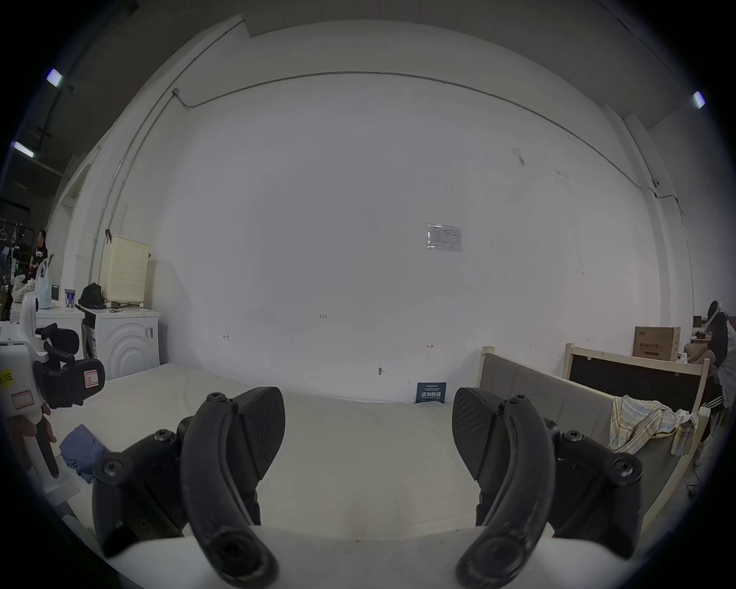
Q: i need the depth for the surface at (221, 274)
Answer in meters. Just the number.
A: 1.214
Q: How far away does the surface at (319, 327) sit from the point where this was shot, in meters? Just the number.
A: 1.189
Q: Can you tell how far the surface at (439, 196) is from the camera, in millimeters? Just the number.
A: 1239
